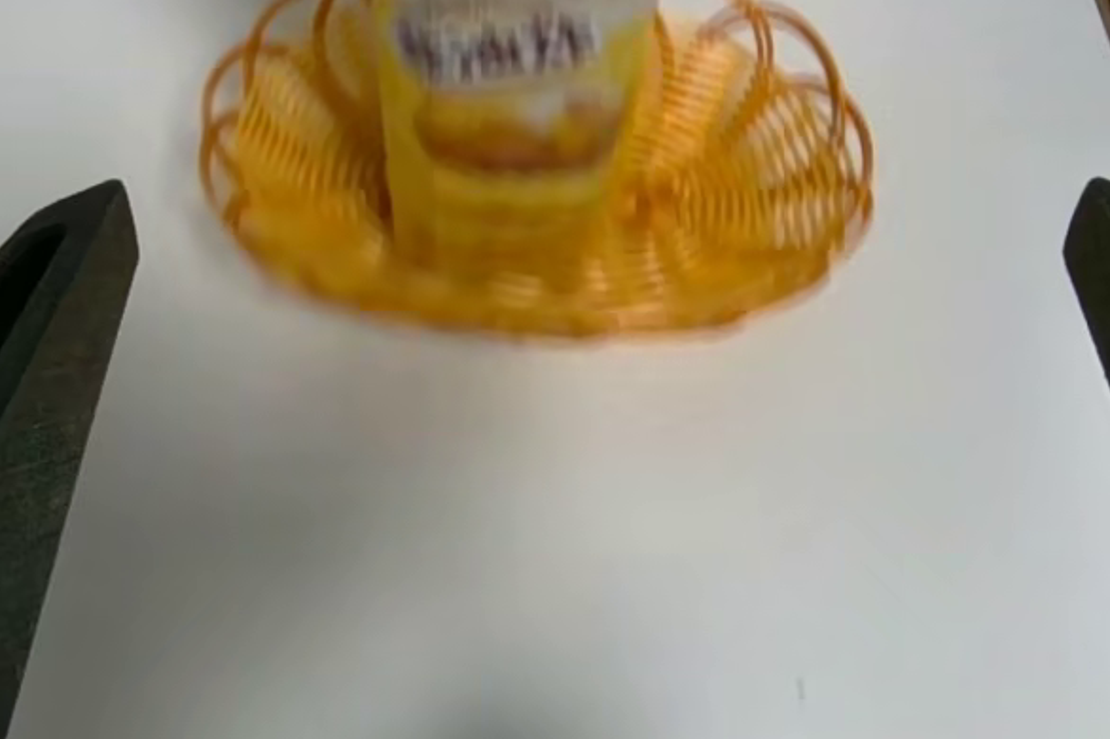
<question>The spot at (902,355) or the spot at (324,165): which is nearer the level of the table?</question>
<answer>The spot at (902,355) is lower.</answer>
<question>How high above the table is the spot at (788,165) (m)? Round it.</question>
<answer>It's 0.03 m up.</answer>
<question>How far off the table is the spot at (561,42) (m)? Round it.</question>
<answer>It's 0.14 m up.</answer>
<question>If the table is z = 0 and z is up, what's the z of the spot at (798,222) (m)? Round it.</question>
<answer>It's 0.03 m up.</answer>
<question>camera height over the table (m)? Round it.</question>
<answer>The camera is at 0.35 m.</answer>
